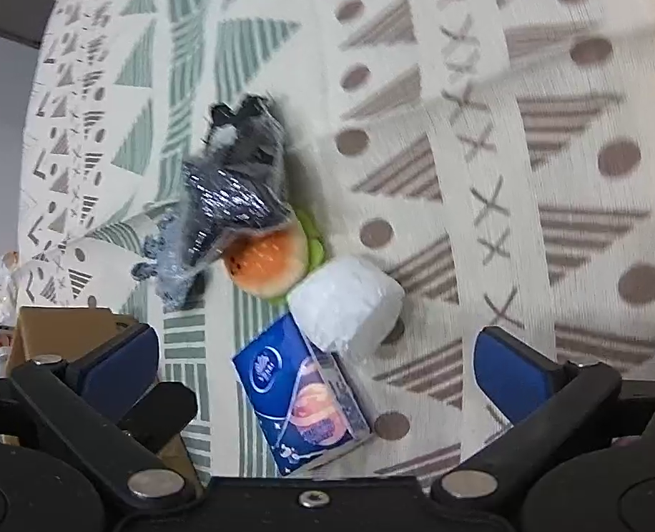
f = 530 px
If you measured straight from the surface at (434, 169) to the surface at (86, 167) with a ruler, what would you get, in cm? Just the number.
39.6

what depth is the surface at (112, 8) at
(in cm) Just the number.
48.1

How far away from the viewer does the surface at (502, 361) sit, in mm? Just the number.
118

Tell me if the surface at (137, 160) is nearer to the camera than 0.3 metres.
no

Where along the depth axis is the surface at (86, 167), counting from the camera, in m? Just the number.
0.492

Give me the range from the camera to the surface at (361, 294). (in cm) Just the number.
22.2

